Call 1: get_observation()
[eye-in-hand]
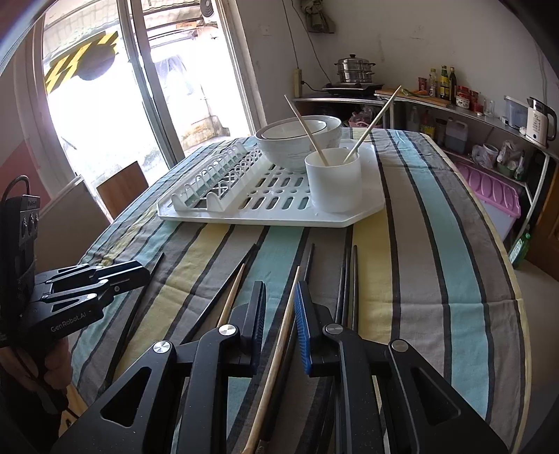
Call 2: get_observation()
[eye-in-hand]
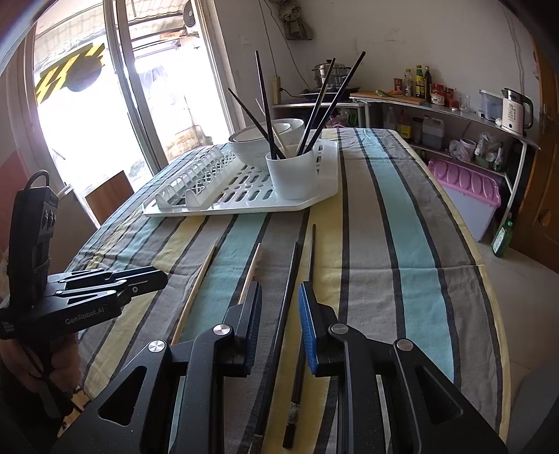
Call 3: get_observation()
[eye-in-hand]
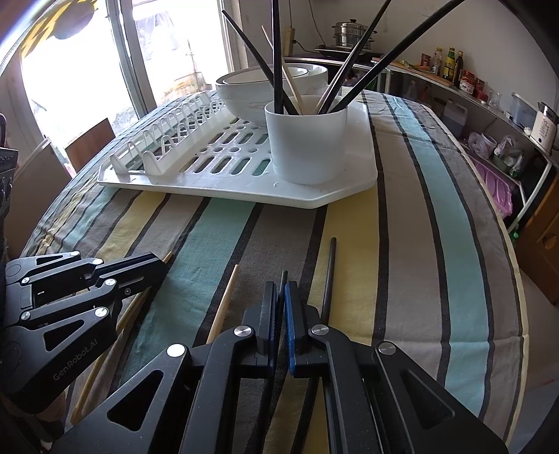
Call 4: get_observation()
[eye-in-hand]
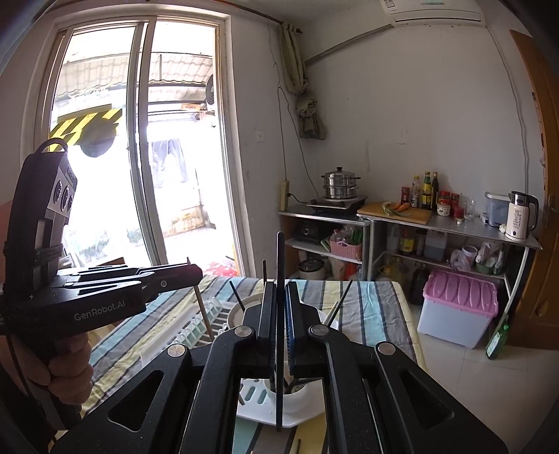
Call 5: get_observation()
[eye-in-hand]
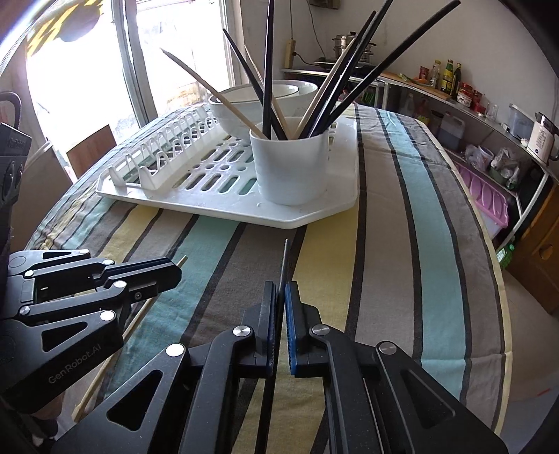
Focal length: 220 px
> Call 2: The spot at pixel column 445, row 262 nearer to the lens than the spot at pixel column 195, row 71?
Yes.
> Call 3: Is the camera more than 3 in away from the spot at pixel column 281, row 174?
Yes.
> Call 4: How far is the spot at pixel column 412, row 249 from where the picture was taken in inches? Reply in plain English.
Relative to the camera, the spot at pixel column 412, row 249 sits at a depth of 51.7 in.
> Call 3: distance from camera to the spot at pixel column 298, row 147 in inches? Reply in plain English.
The distance between the lens and the spot at pixel column 298, row 147 is 5.9 in.
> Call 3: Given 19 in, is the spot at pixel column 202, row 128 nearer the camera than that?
Yes.
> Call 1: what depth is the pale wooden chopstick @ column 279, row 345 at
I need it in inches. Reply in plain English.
The distance from the camera to the pale wooden chopstick @ column 279, row 345 is 6.3 in.
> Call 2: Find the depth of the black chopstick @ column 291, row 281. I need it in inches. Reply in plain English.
The estimated depth of the black chopstick @ column 291, row 281 from the camera is 8.2 in.
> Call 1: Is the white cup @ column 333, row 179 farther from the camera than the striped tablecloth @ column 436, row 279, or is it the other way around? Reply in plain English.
When the white cup @ column 333, row 179 and the striped tablecloth @ column 436, row 279 are compared by camera distance, the farther is the white cup.
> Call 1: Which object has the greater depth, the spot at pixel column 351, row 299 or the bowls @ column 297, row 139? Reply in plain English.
Between the spot at pixel column 351, row 299 and the bowls @ column 297, row 139, the object deeper in the scene is the bowls @ column 297, row 139.
